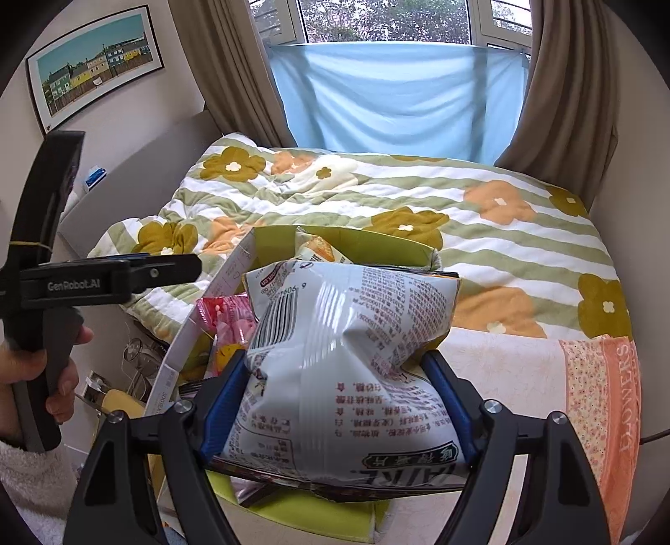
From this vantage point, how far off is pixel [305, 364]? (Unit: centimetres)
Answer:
8.2
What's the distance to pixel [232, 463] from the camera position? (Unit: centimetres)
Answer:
7.3
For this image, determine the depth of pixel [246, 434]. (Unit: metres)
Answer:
0.075
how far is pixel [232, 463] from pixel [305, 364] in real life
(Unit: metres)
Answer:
0.050
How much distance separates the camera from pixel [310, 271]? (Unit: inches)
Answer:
4.3
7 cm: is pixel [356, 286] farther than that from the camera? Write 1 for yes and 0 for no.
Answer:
1
